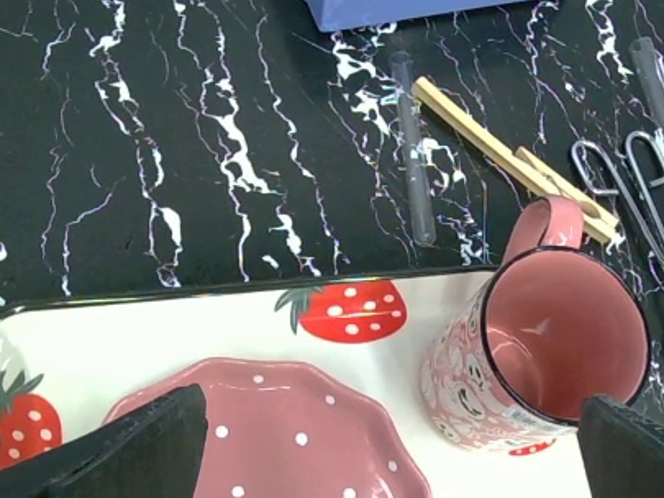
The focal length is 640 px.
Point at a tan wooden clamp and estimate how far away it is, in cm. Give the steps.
Location: (525, 171)
Opposite edges: (413, 83), (616, 237)
Apparent size = √((616 - 413)² + (237 - 83)²) = 255 px
Physical size ≈ 18.1 cm
Depth = focal length · physical size / apparent size = 640 · 18.1 / 255 = 45.4 cm
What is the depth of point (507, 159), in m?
0.451
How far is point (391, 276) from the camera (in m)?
0.402
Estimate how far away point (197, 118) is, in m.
0.420
